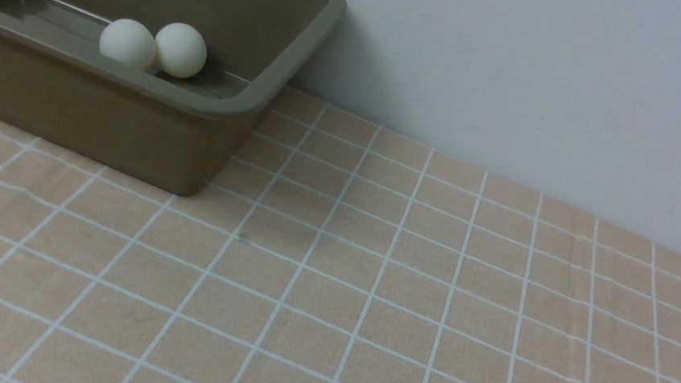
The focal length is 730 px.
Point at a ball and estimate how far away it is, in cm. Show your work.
Location: (181, 42)
Edge pixels: (157, 50), (206, 50)
Span in the image = 206 - 157 = 49 px
Physical span ≈ 3.7 cm
Distance from the camera = focal length × physical span / span in the image = 730 × 3.7 / 49 = 55.1 cm
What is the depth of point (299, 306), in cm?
44.2
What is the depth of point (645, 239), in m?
0.61
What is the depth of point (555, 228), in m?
0.58
